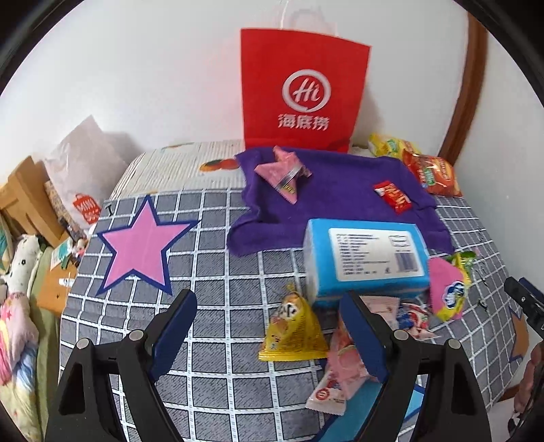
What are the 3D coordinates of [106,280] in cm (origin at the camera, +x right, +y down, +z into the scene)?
(-23.0, 6.2, 22.7)

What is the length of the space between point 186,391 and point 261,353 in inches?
3.55

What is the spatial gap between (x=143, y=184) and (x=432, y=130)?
83.9 cm

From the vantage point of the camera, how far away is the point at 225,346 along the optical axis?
19.3cm

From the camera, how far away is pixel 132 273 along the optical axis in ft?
0.784

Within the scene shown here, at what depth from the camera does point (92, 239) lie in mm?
267

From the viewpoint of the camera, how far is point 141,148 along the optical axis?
45.1 centimetres

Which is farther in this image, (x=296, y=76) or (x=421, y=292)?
(x=296, y=76)

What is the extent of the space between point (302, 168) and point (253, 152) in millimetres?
100

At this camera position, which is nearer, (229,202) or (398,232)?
(398,232)

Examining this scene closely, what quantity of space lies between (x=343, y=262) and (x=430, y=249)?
0.222 m

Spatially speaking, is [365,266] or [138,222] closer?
[365,266]

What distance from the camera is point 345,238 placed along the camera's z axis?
21.5cm

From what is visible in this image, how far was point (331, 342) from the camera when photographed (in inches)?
7.77

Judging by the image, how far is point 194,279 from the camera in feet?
0.798

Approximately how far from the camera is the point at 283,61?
0.251m

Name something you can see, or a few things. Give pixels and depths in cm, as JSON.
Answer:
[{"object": "blue box", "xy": [366, 258], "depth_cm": 20.1}, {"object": "yellow packet", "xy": [292, 334], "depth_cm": 17.4}]

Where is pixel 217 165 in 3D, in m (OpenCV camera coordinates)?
(-0.103, -0.145, 0.402)
